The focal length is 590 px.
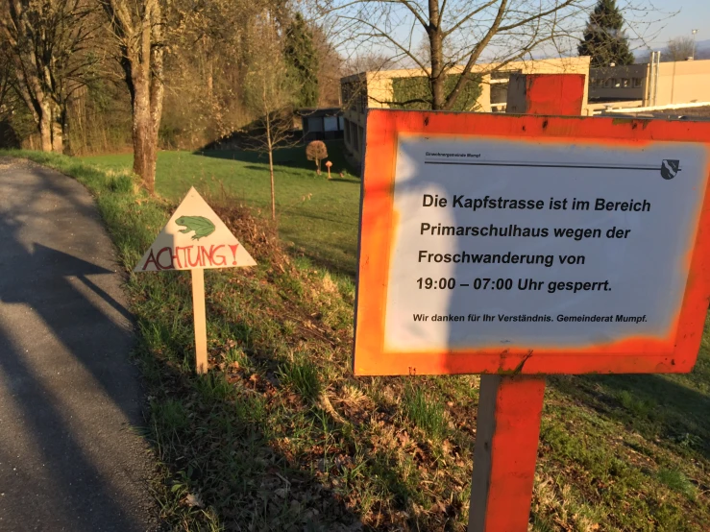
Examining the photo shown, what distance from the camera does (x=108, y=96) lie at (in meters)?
46.2

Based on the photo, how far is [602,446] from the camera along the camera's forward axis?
5531 millimetres

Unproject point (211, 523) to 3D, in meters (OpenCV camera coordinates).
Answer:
(-0.70, 1.25, 2.88)

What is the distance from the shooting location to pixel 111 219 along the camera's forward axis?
893 centimetres

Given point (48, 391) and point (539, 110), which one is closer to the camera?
point (539, 110)

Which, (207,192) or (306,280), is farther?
(207,192)

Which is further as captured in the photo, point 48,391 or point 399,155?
point 48,391

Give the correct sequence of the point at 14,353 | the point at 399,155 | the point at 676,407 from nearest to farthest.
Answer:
the point at 399,155
the point at 14,353
the point at 676,407

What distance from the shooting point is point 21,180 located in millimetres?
13312

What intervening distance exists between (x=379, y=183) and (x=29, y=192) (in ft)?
38.4

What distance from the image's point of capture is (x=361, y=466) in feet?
11.4

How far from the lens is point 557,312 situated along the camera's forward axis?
209 centimetres

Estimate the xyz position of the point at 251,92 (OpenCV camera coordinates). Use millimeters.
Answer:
(-4884, -8162, 27891)

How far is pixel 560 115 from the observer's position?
1.94 meters

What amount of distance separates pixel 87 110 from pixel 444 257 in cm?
5251

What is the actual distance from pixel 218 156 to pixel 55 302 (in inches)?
2038

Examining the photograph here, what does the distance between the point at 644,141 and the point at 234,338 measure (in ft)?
12.6

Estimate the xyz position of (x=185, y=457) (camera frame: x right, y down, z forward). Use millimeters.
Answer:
(-984, 1115, 3447)

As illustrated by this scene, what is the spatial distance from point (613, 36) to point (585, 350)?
7815mm

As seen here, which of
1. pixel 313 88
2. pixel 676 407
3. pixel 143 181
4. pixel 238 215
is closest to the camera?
pixel 676 407

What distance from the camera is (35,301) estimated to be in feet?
19.5

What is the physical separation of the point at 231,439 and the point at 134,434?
0.64m

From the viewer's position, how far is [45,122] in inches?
1059
